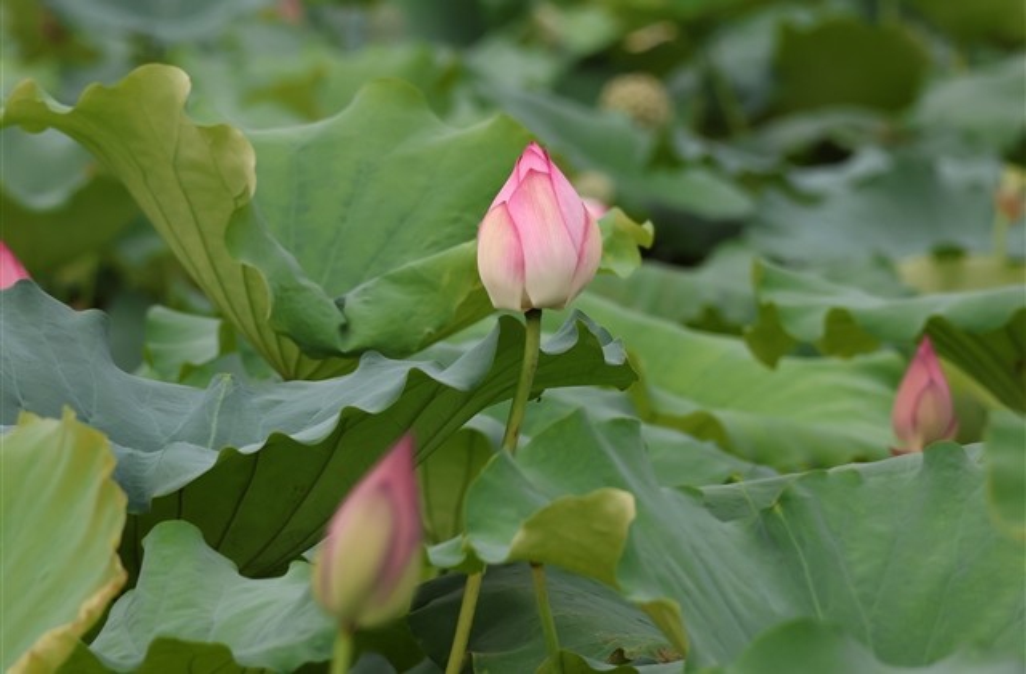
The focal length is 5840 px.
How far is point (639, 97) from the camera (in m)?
8.414
